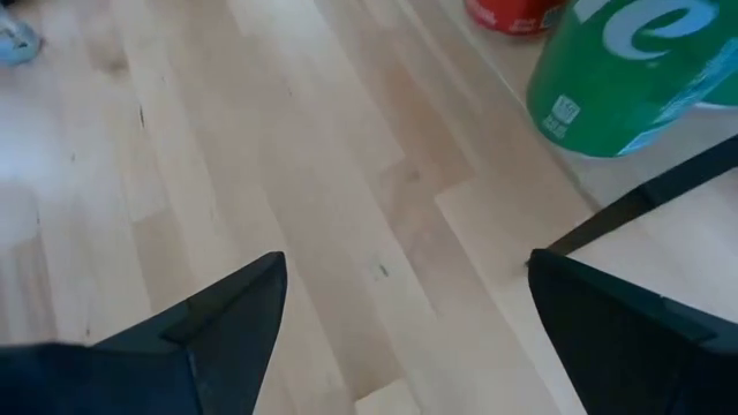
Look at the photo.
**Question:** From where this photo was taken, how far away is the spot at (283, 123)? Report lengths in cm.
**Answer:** Somewhere near 40.0 centimeters.

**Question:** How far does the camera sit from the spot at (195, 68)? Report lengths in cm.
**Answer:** About 44.2 centimeters from the camera.

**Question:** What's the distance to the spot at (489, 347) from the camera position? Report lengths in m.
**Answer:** Depth: 0.302 meters.

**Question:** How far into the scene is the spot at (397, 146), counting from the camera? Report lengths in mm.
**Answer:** 373 millimeters.

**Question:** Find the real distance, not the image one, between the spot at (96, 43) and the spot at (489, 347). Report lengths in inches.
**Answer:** About 22.8 inches apart.

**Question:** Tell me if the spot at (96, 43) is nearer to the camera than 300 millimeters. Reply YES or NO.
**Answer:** NO

